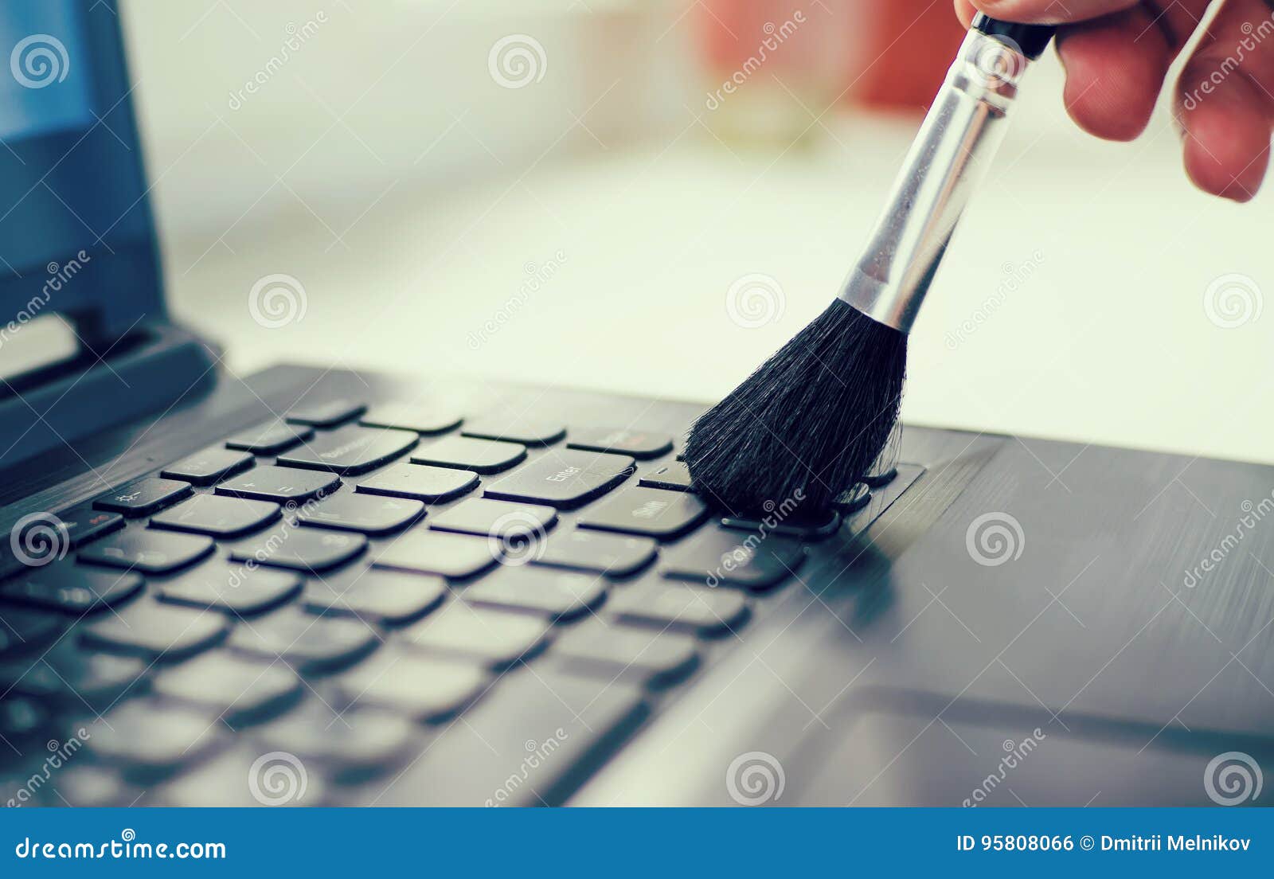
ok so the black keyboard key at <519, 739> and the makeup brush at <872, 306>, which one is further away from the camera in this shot makeup brush
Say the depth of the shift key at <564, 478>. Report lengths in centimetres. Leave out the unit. 31.0
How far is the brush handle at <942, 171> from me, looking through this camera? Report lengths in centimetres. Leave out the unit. 30.4
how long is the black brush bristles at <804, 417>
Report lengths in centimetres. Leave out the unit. 4.1
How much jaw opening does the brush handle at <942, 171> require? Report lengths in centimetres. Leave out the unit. 1.1
